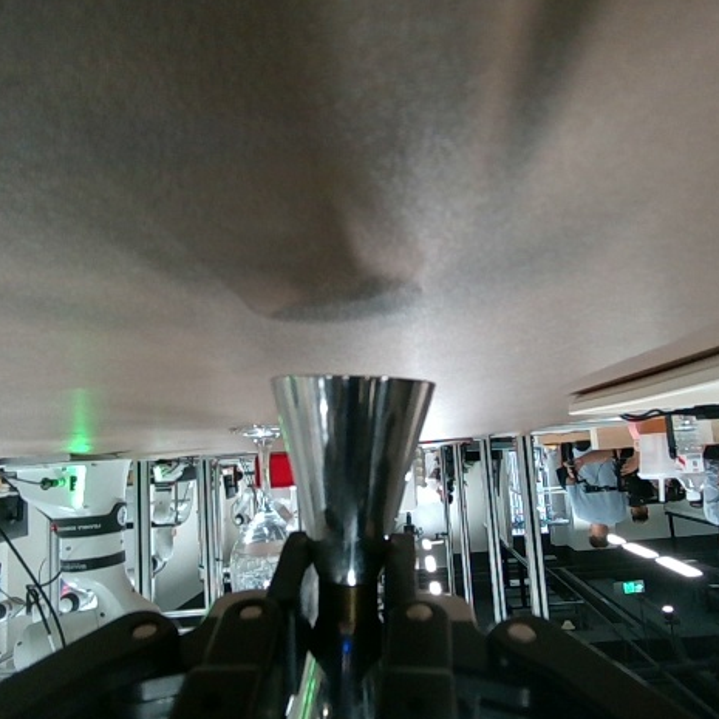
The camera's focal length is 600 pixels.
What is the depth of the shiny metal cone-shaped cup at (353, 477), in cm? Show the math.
True size: about 4.9 cm
Endpoints: (353, 376), (353, 585)
Size in the image = 585 - 376 = 209 px
Distance = focal length * true size / size in the image = 600 * 4.9 / 209 = 14.1 cm
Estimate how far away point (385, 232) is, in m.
0.099
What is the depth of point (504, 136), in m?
0.071
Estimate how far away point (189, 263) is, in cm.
10.6
